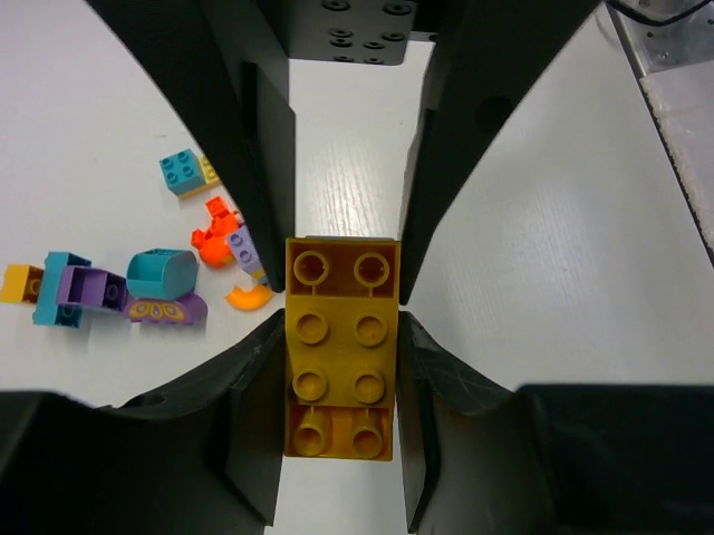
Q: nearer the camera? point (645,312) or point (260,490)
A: point (260,490)
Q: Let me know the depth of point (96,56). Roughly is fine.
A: 477 mm
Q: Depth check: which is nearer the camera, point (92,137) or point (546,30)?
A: point (546,30)
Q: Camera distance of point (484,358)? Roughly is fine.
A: 375 mm
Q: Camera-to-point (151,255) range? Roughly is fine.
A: 361 mm
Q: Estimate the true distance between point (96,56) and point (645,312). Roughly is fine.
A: 615 mm
